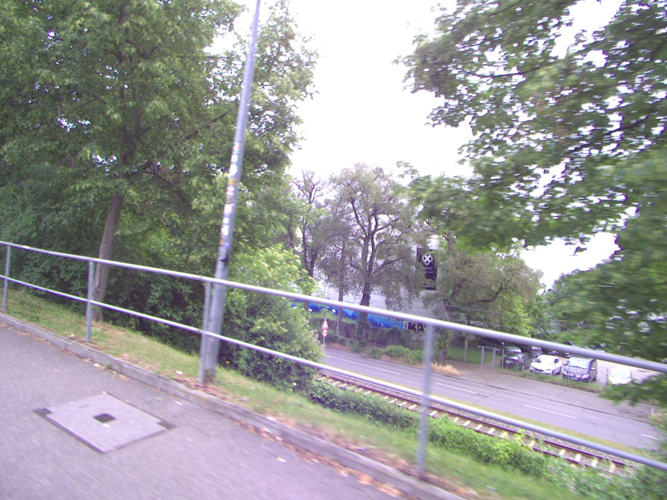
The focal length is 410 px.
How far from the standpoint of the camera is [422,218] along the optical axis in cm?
464

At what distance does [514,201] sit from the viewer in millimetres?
4786

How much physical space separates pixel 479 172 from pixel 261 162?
139 inches

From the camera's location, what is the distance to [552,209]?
3.90 metres

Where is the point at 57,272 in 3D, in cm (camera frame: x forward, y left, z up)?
(787, 526, -41)

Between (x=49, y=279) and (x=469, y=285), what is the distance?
30.2 metres

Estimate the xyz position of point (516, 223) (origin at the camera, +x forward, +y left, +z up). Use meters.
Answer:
(4.28, -1.91, 0.27)

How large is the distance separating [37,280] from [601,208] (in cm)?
877

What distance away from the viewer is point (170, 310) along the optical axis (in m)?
9.11

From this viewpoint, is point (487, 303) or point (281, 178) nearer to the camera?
point (281, 178)

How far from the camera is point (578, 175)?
3.82 m

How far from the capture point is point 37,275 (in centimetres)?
754

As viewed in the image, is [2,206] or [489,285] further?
[489,285]

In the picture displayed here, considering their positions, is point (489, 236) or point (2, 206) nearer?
point (489, 236)

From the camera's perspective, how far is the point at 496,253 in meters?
4.95

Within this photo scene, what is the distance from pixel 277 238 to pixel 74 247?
3987 mm

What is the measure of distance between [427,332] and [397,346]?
784cm

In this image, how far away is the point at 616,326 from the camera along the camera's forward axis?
323 cm

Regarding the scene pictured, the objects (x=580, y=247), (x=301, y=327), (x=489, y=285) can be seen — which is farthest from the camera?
(x=489, y=285)

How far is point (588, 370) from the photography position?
31111mm

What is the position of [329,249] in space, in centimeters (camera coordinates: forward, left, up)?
(3940, 39, 1)

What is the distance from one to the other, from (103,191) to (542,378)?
35.3 m

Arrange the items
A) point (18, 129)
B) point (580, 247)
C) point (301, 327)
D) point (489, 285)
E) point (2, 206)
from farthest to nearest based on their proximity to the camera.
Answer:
point (489, 285)
point (301, 327)
point (2, 206)
point (18, 129)
point (580, 247)
